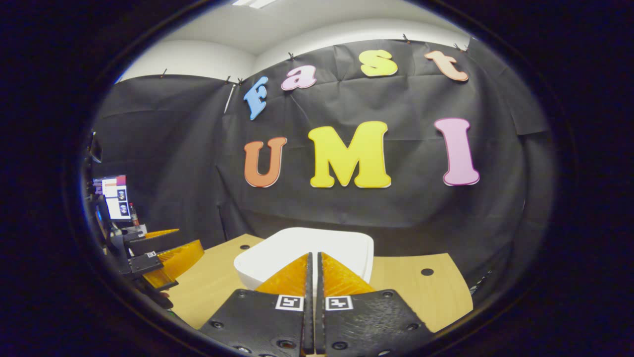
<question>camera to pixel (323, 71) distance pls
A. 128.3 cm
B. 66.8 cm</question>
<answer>B. 66.8 cm</answer>
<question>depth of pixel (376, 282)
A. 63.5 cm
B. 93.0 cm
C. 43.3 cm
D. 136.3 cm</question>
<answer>C. 43.3 cm</answer>
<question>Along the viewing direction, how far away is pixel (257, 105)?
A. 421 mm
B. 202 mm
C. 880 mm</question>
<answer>C. 880 mm</answer>
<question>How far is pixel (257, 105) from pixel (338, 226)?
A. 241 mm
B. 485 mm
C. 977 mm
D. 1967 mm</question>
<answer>C. 977 mm</answer>
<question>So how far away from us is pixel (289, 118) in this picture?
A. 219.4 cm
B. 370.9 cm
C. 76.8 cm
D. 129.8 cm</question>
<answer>C. 76.8 cm</answer>
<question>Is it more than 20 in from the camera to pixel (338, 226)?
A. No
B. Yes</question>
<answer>B. Yes</answer>
